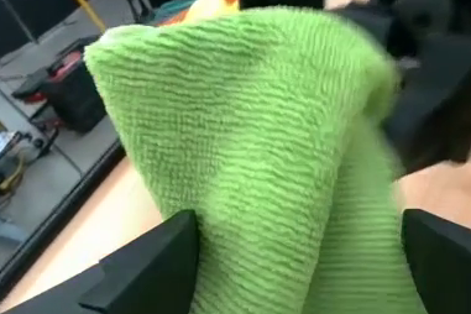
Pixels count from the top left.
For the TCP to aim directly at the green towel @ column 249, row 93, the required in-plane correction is 1.4 centimeters left and 3.6 centimeters up.
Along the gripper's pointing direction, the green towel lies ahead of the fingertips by 1.1 centimeters.
